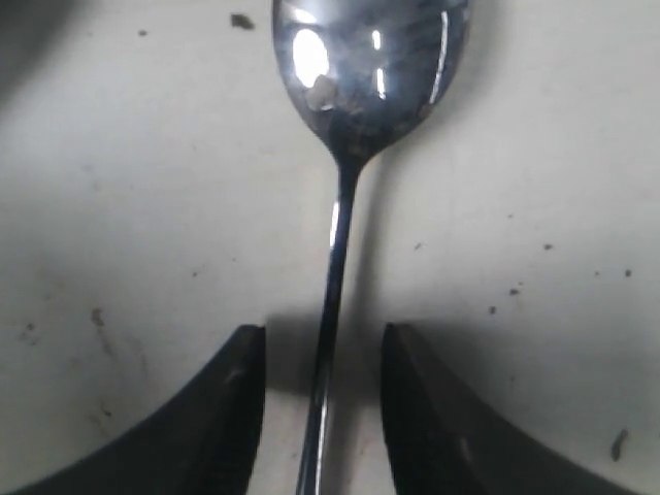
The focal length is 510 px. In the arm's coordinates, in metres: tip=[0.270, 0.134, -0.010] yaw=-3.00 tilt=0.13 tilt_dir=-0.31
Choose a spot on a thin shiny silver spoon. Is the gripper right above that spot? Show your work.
Thin shiny silver spoon: pixel (345, 176)
Spot straight below the gripper: (326, 358)
Gap right in the picture ≈ 0.003 m
Gap up in the picture ≈ 0.045 m
Picture right, in the arm's axes = (cos(yaw), sin(yaw)) = (cos(-3.00), sin(-3.00)) = (-0.990, -0.141)
Picture up, in the arm's axes = (-sin(yaw), cos(yaw)) = (0.141, -0.990)
Move = gap right × picture right + gap up × picture up = 0.003 × (-0.990, -0.141) + 0.045 × (0.141, -0.990) = (0.003, -0.045) m
Goal = tip + move = (0.270, 0.134) + (0.003, -0.045) = (0.273, 0.089) m
Distance to move = √(0.003² + (-0.045)²) = 0.045 m
Lined up (within 0.02 m)? 0.045 ≥ 0.02, so no
